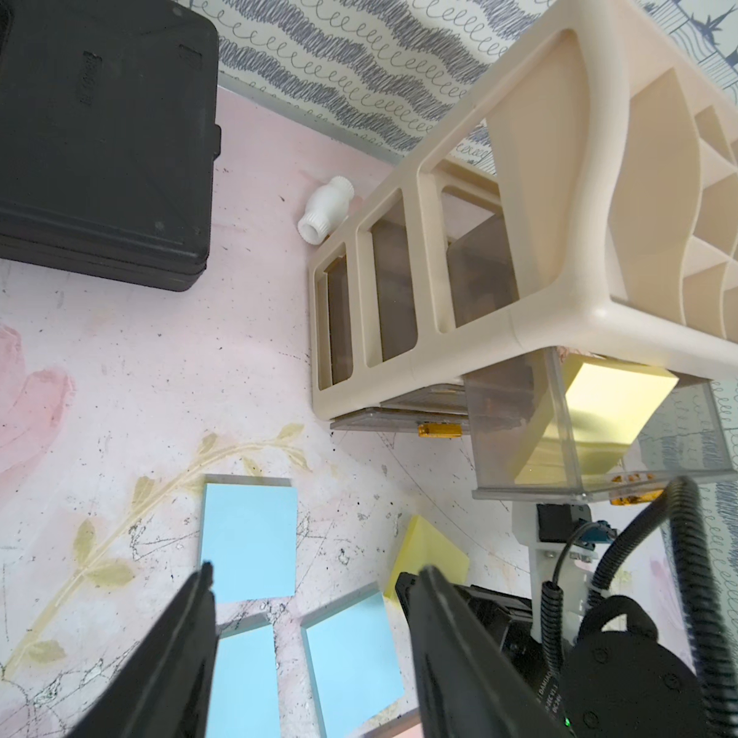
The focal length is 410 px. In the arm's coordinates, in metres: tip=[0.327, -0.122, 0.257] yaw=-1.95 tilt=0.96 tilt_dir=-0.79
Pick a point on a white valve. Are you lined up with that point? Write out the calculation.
White valve: pixel (329, 203)
Going straight down, the gripper lands at: (148, 555)
Gap right in the picture ≈ 0.125 m
Gap up in the picture ≈ 0.304 m
Picture right, in the arm's axes = (cos(yaw), sin(yaw)) = (cos(-1.95), sin(-1.95)) = (-0.370, -0.929)
Picture up, in the arm's axes = (-sin(yaw), cos(yaw)) = (0.929, -0.370)
Move = gap right × picture right + gap up × picture up = 0.125 × (-0.370, -0.929) + 0.304 × (0.929, -0.370) = (0.236, -0.229) m
Target = tip + move = (0.327, -0.122) + (0.236, -0.229) = (0.563, -0.351) m
Distance to move = √(0.236² + (-0.229)²) = 0.329 m
Lined up (within 0.02 m)? 0.329 ≥ 0.02, so no
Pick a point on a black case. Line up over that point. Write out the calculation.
Black case: pixel (62, 173)
Going straight down, the gripper lands at: (148, 555)
Gap right in the picture ≈ -0.093 m
Gap up in the picture ≈ 0.216 m
Picture right, in the arm's axes = (cos(yaw), sin(yaw)) = (cos(-1.95), sin(-1.95)) = (-0.370, -0.929)
Picture up, in the arm's axes = (-sin(yaw), cos(yaw)) = (0.929, -0.370)
Move = gap right × picture right + gap up × picture up = -0.093 × (-0.370, -0.929) + 0.216 × (0.929, -0.370) = (0.235, 0.006) m
Target = tip + move = (0.327, -0.122) + (0.235, 0.006) = (0.562, -0.116) m
Distance to move = √(0.235² + 0.006²) = 0.235 m
Lined up already (within 0.02 m)? 0.235 ≥ 0.02, so no
